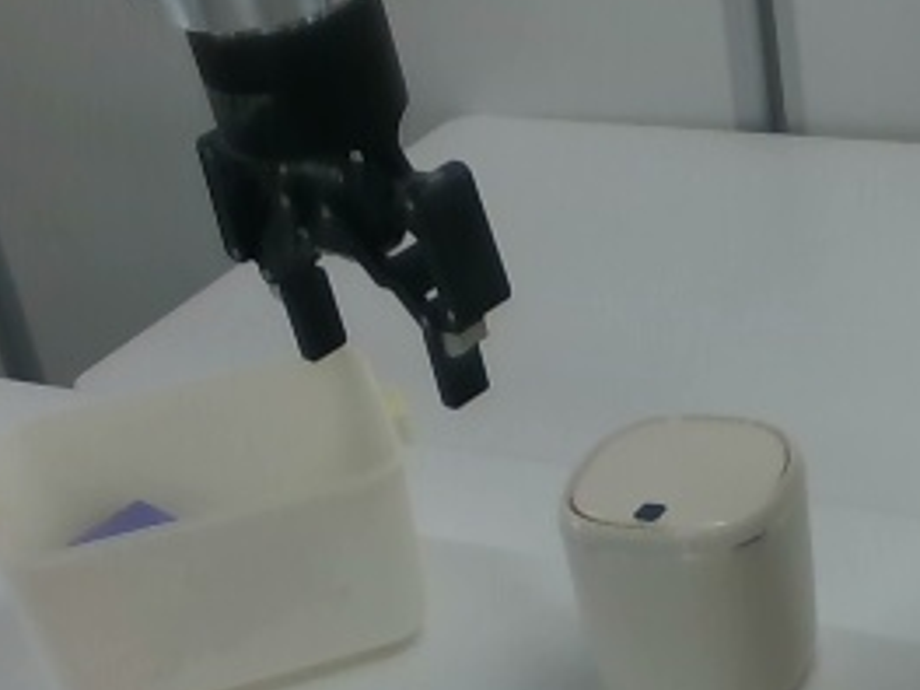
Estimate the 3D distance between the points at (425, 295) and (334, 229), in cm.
4.4
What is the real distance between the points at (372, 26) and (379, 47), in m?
0.009
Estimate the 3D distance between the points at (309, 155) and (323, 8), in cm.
5.4
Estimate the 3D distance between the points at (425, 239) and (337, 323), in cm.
13.0
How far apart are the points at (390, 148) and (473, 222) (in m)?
0.043
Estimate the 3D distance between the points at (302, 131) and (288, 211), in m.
0.057
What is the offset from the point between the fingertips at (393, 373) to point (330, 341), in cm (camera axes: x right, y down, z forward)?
-3.1, -1.6, 2.5
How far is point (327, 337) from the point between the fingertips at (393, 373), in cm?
4.4
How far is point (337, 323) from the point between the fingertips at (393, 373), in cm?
4.5
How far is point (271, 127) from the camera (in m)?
0.800
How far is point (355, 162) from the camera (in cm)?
82.1
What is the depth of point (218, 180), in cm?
88.7
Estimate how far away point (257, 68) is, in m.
0.786
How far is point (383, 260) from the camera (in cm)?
83.4
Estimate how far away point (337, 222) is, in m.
0.832
